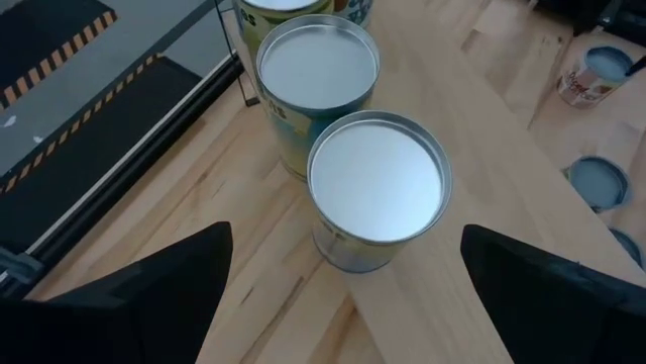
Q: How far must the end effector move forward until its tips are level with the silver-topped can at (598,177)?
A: roughly 25.2 centimeters
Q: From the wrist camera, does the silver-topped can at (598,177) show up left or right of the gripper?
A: right
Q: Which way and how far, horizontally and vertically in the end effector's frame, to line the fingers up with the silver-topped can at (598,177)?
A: 29.8 centimeters right, 6.1 centimeters down
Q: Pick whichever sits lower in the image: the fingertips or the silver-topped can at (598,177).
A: the fingertips
